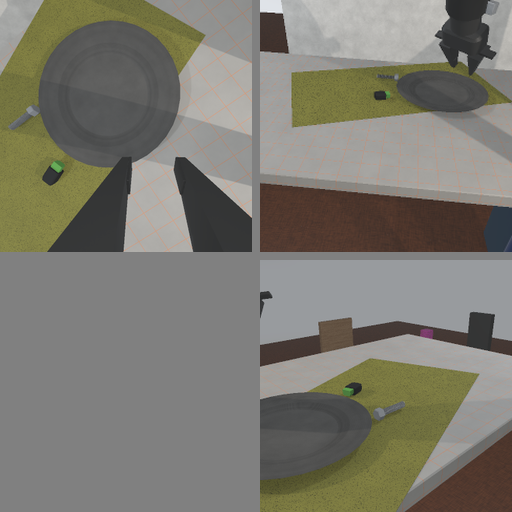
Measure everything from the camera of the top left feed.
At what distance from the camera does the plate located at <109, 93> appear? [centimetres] 25.7
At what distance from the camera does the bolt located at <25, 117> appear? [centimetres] 28.6
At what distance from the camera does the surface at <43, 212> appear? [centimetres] 29.4
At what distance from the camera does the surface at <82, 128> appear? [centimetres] 26.9
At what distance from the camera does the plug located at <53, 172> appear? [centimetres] 26.7
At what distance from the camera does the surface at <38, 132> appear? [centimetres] 29.6
